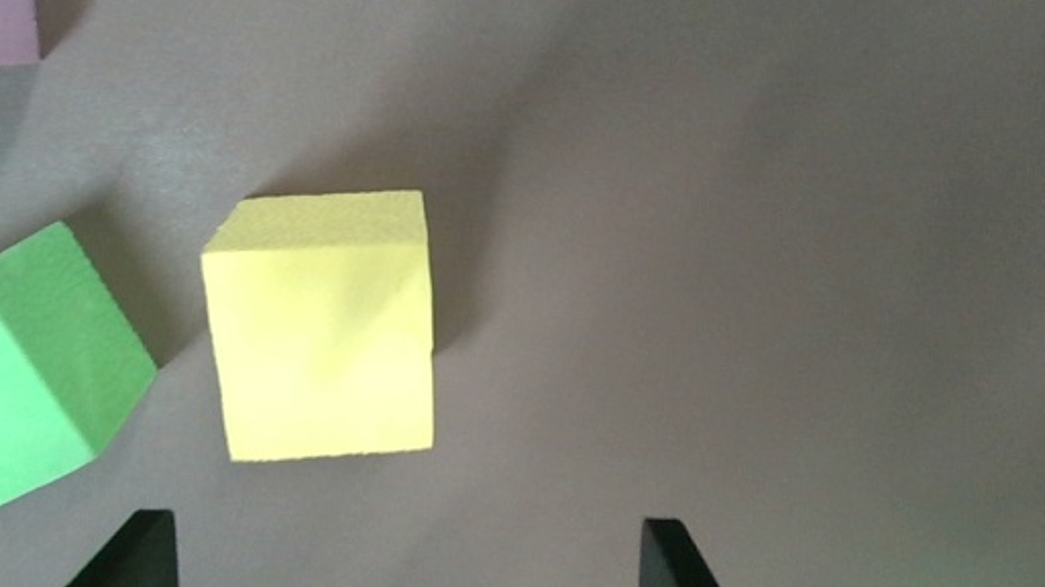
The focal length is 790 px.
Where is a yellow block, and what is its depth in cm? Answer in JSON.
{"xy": [314, 280], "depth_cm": 21.1}
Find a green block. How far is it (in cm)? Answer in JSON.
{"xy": [1, 382], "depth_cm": 21.2}
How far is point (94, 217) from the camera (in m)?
0.260
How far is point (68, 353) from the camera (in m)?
0.230
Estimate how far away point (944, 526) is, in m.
0.325
